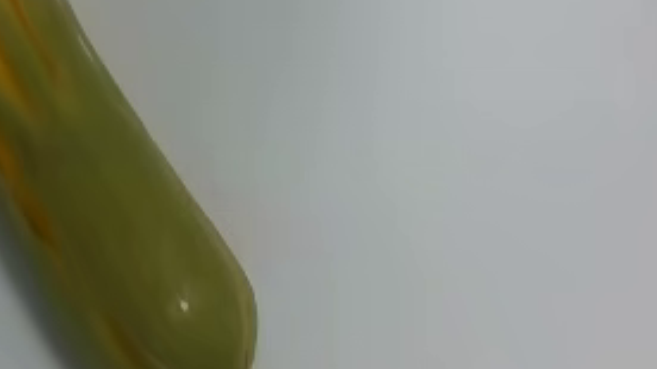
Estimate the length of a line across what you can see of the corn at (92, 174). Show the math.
Real size ≈ 4.4 cm
Edge pixels: (15, 223), (150, 138)
Apparent size = √((150 − 15)² + (223 − 138)²) = 160 px
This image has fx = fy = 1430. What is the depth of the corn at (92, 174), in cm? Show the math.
Distance from the camera = focal length × real size ÷ apparent size = 1430 × 4.4 ÷ 160 = 39.3 cm
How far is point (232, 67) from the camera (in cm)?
45.6
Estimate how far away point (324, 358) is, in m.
0.398
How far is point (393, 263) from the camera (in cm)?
41.6
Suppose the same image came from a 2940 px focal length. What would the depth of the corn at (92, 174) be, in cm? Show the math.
Distance from the camera = focal length × real size ÷ apparent size = 2940 × 4.4 ÷ 160 = 80.9 cm
